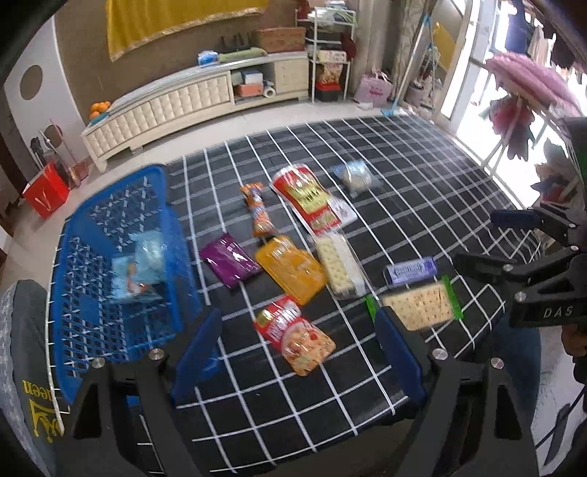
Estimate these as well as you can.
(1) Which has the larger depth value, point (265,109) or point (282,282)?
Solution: Point (265,109).
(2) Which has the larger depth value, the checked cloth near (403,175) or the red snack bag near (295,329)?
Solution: The checked cloth.
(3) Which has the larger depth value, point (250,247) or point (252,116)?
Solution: Point (252,116).
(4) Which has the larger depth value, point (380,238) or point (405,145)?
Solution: Point (405,145).
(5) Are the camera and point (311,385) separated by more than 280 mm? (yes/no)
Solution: No.
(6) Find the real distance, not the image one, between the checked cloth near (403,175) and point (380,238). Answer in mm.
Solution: Approximately 181 mm.
